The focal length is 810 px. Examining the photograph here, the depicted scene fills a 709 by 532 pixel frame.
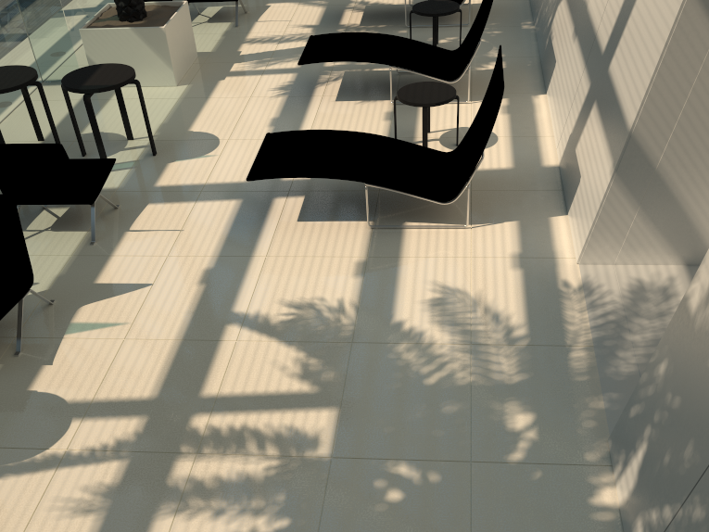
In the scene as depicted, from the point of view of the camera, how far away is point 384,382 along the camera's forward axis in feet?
17.2

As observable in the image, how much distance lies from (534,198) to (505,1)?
580 cm

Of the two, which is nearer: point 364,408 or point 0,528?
point 0,528

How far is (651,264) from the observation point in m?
6.23

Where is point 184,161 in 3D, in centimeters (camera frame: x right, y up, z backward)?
(-166, 99, -832)

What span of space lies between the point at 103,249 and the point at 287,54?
4762 mm

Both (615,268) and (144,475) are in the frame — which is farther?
(615,268)

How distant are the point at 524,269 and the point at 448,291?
2.14 feet

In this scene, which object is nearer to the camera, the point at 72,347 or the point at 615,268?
the point at 72,347

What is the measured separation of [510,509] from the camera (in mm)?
4237

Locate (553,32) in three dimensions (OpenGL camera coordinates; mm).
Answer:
(2212, 2521, -9620)

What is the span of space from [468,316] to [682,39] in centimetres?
218

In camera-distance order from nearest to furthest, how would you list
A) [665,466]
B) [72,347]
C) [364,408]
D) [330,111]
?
[665,466], [364,408], [72,347], [330,111]

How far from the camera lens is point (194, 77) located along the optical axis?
1032 centimetres

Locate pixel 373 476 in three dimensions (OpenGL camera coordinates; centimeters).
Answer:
(10, -120, -451)

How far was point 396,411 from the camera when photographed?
4.98m

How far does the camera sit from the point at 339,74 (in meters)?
10.1

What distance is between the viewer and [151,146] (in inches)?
332

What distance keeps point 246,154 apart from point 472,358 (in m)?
3.89

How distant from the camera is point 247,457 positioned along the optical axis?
15.5 feet

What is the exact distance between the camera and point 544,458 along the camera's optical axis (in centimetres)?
455

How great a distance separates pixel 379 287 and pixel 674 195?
2205 millimetres

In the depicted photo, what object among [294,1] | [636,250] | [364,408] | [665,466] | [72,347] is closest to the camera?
[665,466]
